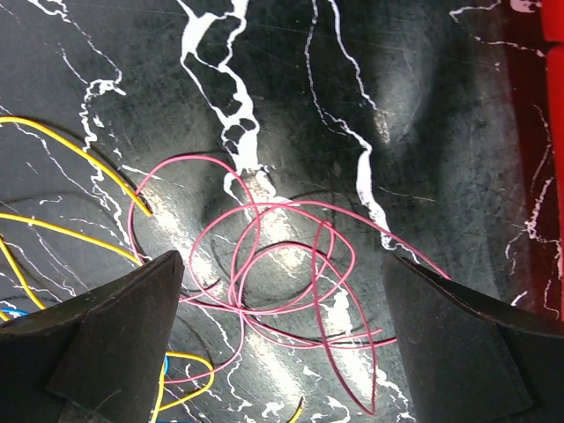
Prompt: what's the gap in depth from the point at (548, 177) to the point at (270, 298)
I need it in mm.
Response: About 48 mm

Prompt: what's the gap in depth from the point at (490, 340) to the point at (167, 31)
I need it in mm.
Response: About 48 mm

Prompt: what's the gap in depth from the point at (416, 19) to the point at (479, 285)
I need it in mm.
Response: About 50 mm

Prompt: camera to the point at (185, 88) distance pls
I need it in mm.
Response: About 129 mm

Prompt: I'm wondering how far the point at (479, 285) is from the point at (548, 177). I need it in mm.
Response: About 57 mm

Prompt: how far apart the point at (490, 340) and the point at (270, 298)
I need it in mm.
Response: About 119 mm

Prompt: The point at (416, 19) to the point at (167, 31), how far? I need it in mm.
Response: About 84 mm

